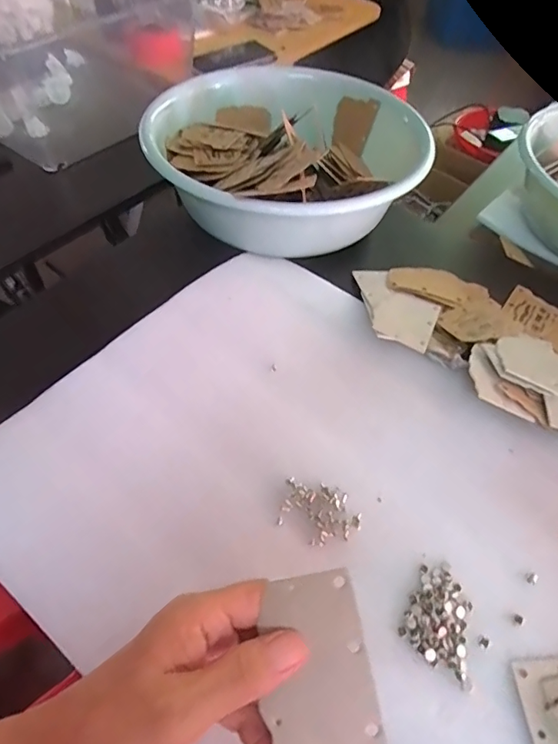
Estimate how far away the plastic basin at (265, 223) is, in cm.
54.0
